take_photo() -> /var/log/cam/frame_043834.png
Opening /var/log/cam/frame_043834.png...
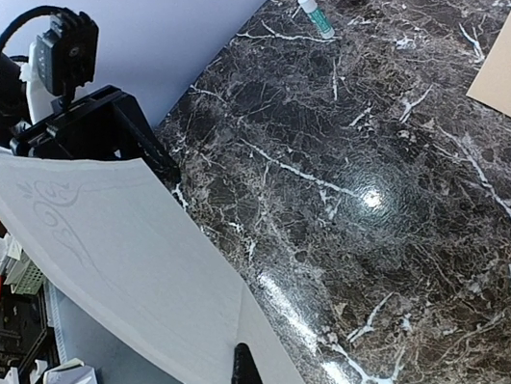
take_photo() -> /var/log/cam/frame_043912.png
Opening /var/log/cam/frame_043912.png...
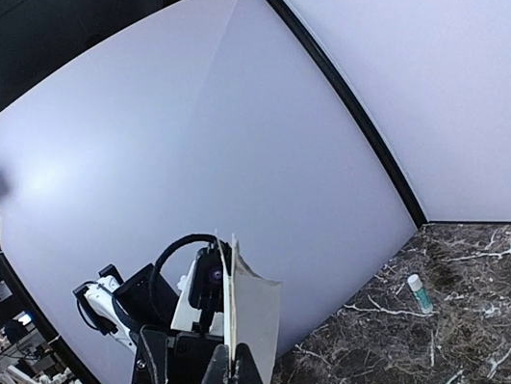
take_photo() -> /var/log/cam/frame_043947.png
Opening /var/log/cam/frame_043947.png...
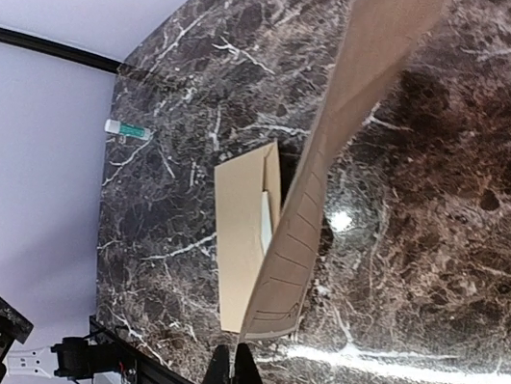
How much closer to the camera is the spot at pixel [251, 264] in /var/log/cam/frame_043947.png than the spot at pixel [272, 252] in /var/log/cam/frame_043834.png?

5.7 centimetres

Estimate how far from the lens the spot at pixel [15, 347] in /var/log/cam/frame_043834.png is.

Around 252.0 centimetres

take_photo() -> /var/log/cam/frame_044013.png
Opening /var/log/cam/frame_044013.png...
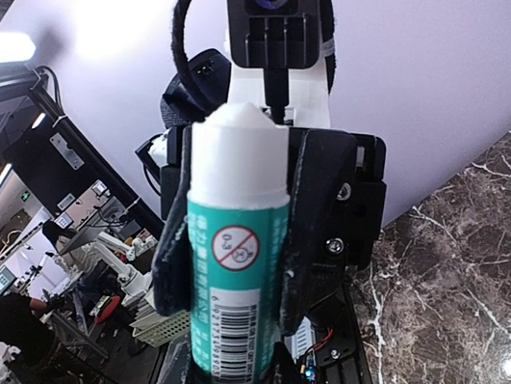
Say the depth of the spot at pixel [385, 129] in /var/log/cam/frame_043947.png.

Around 28.5 centimetres

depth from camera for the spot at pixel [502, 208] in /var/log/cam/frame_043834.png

Around 28.2 centimetres

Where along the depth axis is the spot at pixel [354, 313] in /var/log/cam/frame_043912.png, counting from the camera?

Around 74.4 centimetres

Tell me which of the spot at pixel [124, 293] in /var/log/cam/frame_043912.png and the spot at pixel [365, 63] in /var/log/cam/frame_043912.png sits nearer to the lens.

The spot at pixel [124, 293] in /var/log/cam/frame_043912.png

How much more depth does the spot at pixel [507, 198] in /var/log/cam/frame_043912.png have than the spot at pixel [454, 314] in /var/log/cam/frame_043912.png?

Around 9.1 centimetres

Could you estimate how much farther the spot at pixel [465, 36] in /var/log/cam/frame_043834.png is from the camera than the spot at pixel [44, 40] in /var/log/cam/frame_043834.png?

Around 21.6 centimetres

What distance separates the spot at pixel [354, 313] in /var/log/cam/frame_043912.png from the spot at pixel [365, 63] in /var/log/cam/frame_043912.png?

Around 62.5 centimetres

